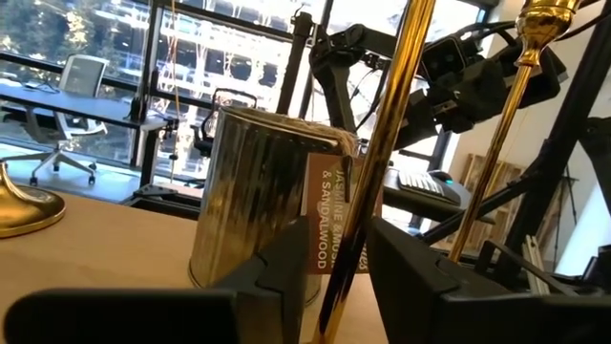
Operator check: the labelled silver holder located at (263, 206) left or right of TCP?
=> left
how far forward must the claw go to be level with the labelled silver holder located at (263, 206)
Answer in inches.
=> 1.0
